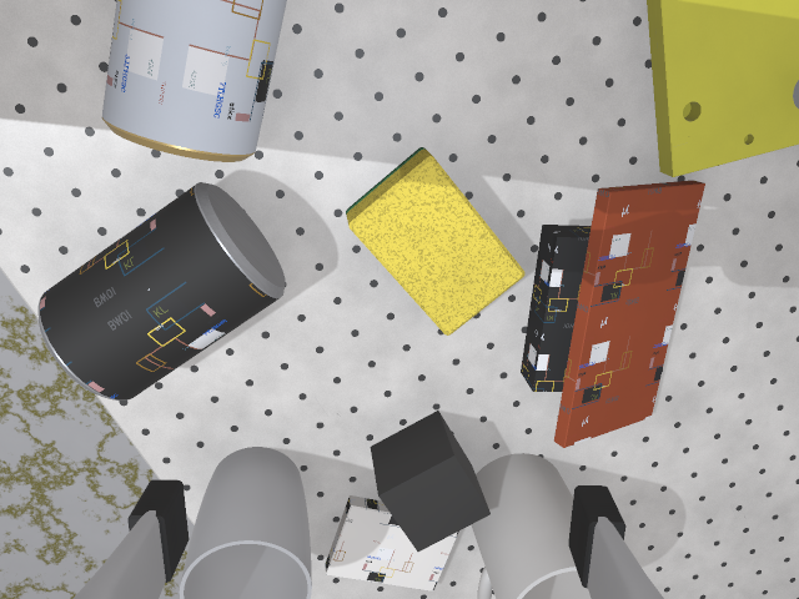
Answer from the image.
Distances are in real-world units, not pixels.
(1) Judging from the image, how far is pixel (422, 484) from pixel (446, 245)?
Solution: 0.150 metres
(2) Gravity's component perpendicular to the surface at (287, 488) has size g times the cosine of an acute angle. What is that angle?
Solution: 86°
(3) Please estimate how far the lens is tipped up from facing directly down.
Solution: 23°
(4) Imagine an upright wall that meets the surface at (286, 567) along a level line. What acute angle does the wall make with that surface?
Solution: 2°
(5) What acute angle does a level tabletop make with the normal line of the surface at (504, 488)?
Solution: 0°
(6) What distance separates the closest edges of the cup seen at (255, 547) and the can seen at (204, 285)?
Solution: 0.079 metres
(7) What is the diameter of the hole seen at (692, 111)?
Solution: 0.011 metres
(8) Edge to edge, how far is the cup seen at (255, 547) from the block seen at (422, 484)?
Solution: 0.046 metres
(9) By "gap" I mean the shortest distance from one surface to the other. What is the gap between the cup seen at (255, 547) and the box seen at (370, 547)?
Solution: 0.033 metres
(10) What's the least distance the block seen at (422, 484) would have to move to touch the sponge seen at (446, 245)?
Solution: 0.070 metres
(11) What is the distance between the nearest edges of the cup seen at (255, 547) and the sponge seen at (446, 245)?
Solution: 0.137 metres
